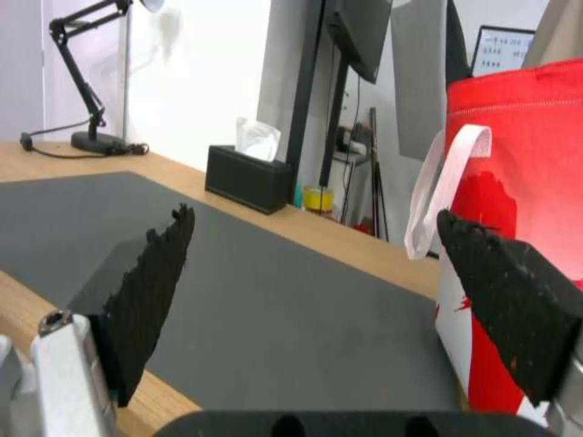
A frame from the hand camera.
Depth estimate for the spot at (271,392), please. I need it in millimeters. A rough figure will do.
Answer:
The spot at (271,392) sits about 308 millimetres away.
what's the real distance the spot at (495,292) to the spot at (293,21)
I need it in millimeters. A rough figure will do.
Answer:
Just about 1026 millimetres.
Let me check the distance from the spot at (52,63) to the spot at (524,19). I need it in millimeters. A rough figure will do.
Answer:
Around 3036 millimetres.
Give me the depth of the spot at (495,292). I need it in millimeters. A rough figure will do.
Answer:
Close to 94 millimetres.
